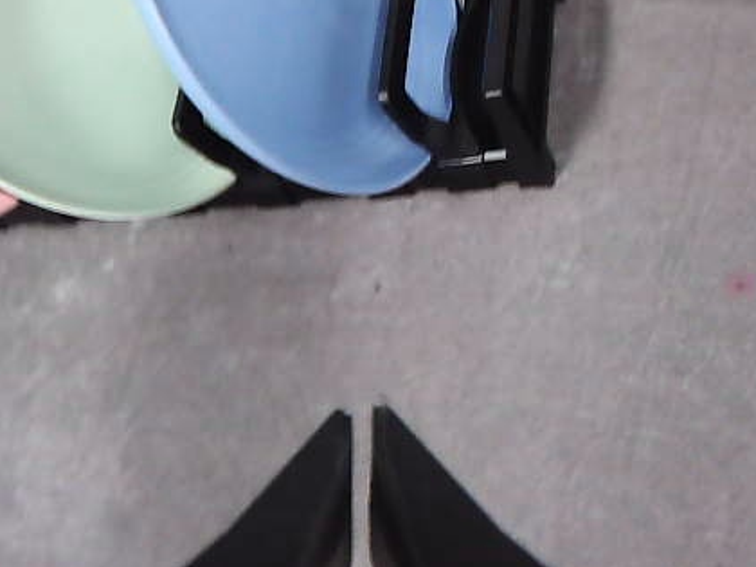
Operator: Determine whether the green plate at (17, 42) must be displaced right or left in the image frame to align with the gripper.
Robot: right
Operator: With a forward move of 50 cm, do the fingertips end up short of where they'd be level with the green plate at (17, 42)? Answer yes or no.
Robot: no
